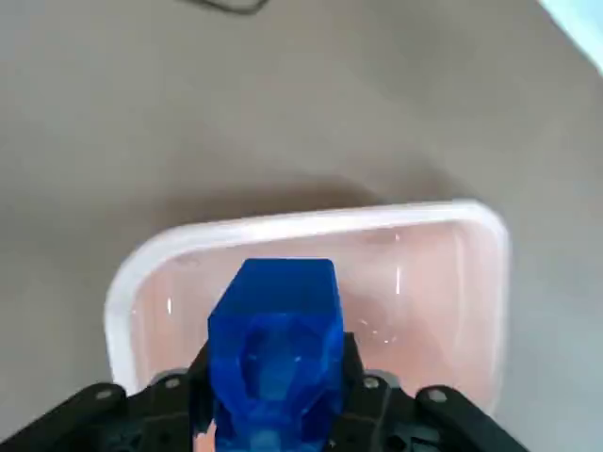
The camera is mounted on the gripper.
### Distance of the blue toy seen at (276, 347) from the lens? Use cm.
11.7 cm

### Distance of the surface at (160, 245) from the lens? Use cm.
23.1 cm

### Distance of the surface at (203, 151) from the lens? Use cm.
35.3 cm

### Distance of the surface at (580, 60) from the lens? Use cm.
47.8 cm

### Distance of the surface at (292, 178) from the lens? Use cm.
38.8 cm

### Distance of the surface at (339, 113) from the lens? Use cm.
39.3 cm

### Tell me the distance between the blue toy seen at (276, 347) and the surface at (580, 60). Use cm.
58.3 cm

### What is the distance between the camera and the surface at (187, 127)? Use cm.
34.5 cm

